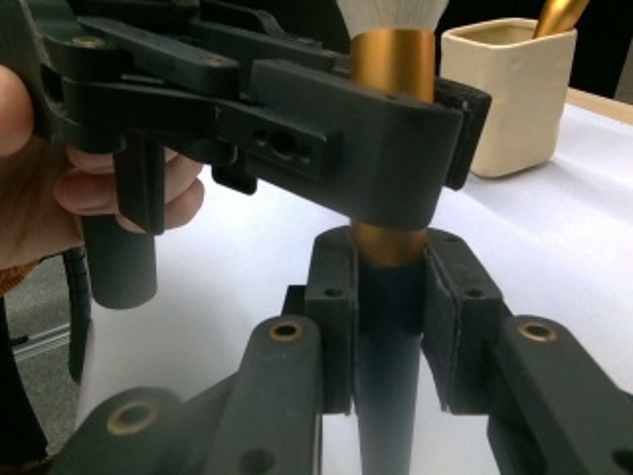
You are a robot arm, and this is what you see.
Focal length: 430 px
closest to lens, the spot at [408, 333] or the spot at [630, 299]:
the spot at [408, 333]
farther object (the spot at [509, 436] | the spot at [248, 307]):
the spot at [248, 307]
measured depth of the spot at [626, 99]:
141.1 centimeters
the spot at [264, 276] ↔ the spot at [408, 333] distance:
21.2 centimeters
farther from viewpoint the spot at [264, 276] vs the spot at [345, 155]:
the spot at [264, 276]
the spot at [345, 155] to the spot at [630, 299] straight line:
23.0 centimeters
spatial distance the spot at [509, 436] to the spot at [626, 99]:
178.3 centimeters
